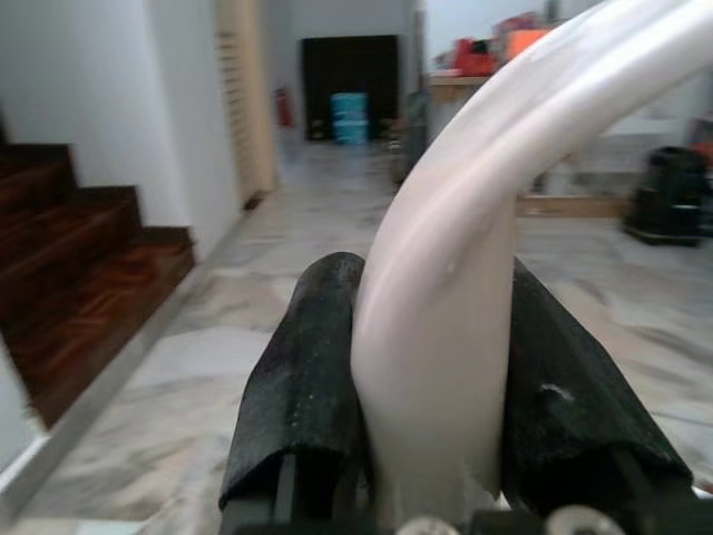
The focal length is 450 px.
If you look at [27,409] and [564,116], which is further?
[27,409]

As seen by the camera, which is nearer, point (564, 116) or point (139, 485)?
point (564, 116)

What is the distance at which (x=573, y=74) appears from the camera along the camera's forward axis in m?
0.062

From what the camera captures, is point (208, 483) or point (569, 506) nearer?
point (569, 506)

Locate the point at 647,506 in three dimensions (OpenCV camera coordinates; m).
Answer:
(0.041, 0.034, 0.063)

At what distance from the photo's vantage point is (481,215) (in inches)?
2.54

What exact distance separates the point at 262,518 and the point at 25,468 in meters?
1.141

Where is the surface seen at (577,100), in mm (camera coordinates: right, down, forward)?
(30, -22, 61)

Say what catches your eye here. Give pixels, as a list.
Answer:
- curved white dustpan handle (447,301)

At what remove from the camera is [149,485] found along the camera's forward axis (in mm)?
959

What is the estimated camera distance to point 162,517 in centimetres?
90.3

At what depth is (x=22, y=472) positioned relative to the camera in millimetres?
911

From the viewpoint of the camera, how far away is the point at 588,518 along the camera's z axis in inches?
2.55

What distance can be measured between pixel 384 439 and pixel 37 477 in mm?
1191

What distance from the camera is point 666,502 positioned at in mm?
65

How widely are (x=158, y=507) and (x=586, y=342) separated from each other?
1077 millimetres

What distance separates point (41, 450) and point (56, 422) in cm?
5.9

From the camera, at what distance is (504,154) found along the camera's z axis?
2.53 inches
